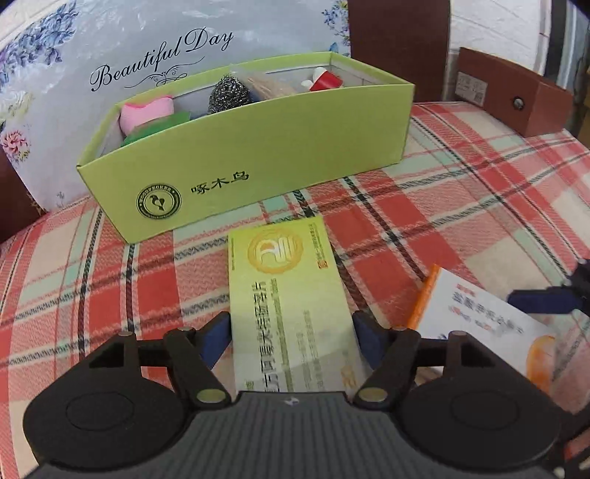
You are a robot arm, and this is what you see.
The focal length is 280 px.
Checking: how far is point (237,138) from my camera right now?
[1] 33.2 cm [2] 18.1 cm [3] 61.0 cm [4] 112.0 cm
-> [2]
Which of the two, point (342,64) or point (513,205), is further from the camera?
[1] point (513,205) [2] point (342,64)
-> [2]
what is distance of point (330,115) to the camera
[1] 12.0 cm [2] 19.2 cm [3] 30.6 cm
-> [2]
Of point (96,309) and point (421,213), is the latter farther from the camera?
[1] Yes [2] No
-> [1]
